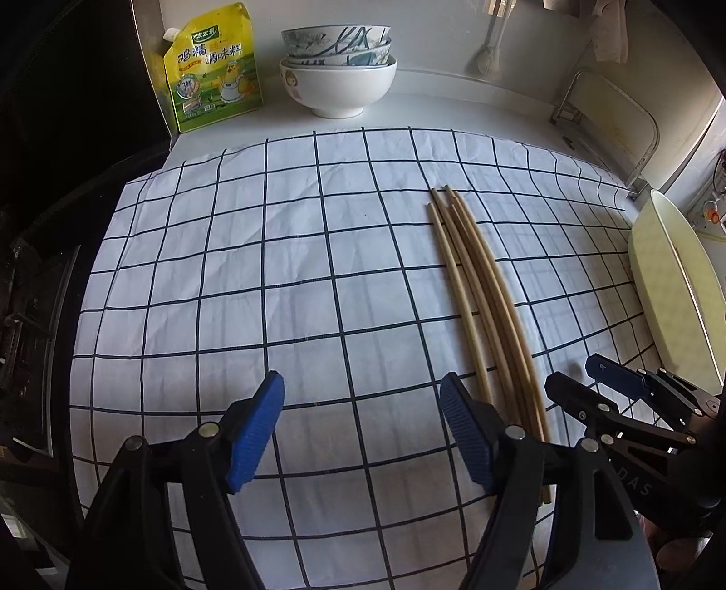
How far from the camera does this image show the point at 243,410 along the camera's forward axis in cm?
8.8

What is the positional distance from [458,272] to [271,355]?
0.135 metres

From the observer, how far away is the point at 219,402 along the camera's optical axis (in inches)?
5.58

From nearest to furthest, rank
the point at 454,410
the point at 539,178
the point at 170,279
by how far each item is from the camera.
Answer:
the point at 454,410 < the point at 170,279 < the point at 539,178

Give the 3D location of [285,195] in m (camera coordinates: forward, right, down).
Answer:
(0.213, -0.064, -0.091)

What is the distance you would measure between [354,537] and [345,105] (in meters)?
0.377

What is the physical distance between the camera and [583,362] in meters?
0.166

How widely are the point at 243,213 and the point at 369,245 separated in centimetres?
10.7

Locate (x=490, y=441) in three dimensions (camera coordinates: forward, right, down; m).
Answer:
(0.072, 0.040, 0.042)

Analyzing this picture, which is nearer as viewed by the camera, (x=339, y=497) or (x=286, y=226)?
(x=339, y=497)

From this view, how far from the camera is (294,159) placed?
0.225 m

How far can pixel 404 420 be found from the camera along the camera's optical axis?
0.145 m

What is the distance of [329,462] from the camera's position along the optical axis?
0.436 ft

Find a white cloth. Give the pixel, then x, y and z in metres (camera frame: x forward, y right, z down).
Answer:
(272,272), at (0.181, -0.060, -0.021)

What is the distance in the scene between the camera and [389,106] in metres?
0.308

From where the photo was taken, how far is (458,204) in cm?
20.9

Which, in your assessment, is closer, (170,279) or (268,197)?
(170,279)

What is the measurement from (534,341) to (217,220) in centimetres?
26.2
